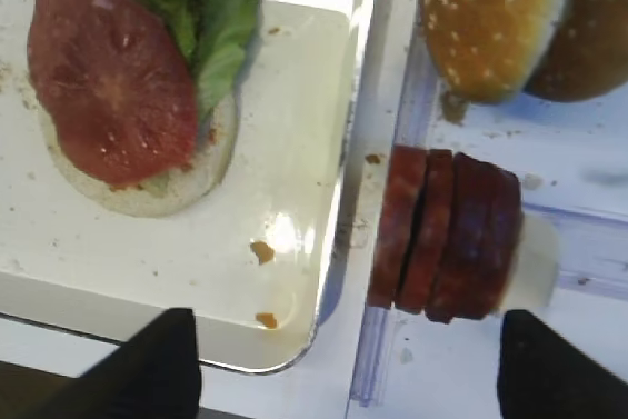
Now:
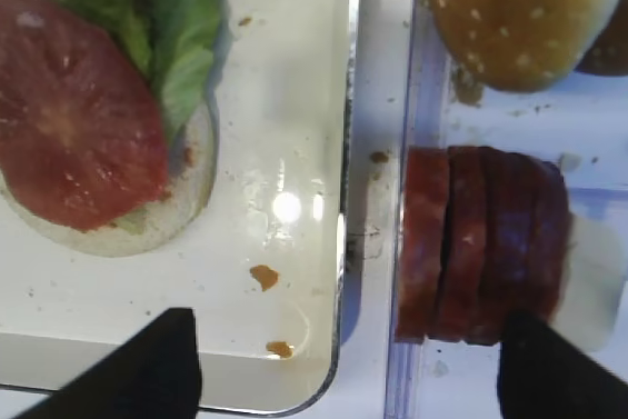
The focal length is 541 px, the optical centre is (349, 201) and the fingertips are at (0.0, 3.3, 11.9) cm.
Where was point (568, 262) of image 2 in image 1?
[516, 254]
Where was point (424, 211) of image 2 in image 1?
[401, 190]
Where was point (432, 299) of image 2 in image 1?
[401, 265]
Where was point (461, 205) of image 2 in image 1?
[433, 190]
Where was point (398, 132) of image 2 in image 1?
[391, 138]
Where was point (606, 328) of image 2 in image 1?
[542, 308]
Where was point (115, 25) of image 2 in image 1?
[170, 17]
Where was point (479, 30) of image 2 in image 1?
[457, 48]
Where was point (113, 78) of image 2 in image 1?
[162, 59]
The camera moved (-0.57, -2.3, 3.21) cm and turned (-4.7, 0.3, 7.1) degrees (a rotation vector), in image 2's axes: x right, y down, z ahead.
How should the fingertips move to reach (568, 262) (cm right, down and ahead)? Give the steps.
Match in image 1: (516, 254)
Lens distortion: small
Corrected for the turn = (516, 254) rotated by (4.7, -0.3, -7.1) degrees = (515, 189)
Shift in y = 189 - 262 = -73 px
Pixels from centre = 189 - 201 = -12 px
Depth = (focal length * move down - pixels from centre * move ahead) / shift = (541 * (-2.3) - (-12) * 3.21) / (-73) = (-1244.3 - (-38.52)) / (-73) = -1205.78 / (-73) = 16.5 cm
Right of the camera = (x - centre x) * depth / focal length = (568 - 349) * 16.5 / 541 = 6.7 cm
Down from the camera = (y - centre y) * depth / focal length = (262 - 201) * 16.5 / 541 = 1.9 cm
From the fingertips = (right, down, depth) - fingertips = (6.7, 1.9, 16.5) - (0.0, 3.3, 11.9) = (6.7, -1.4, 4.6) cm
Would the fingertips close on that exact spot? no
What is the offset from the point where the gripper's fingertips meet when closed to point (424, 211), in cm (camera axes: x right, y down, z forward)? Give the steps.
Match in image 1: (401, 190)
Lens distortion: small
Corrected for the turn = (401, 190) rotated by (4.7, -0.3, -7.1) degrees = (394, 139)
Shift in y = 139 - 211 = -72 px
Pixels from centre = 139 - 201 = -62 px
Depth = (focal length * move down - pixels from centre * move ahead) / shift = (541 * (-2.3) - (-62) * 3.21) / (-72) = (-1244.3 - (-199.02)) / (-72) = -1045.28 / (-72) = 14.5 cm
Right of the camera = (x - centre x) * depth / focal length = (424 - 349) * 14.5 / 541 = 2.0 cm
Down from the camera = (y - centre y) * depth / focal length = (211 - 201) * 14.5 / 541 = 0.3 cm
From the fingertips = (right, down, depth) - fingertips = (2.0, 0.3, 14.5) - (0.0, 3.3, 11.9) = (2.0, -3.0, 2.6) cm
Would the fingertips close on that exact spot? no
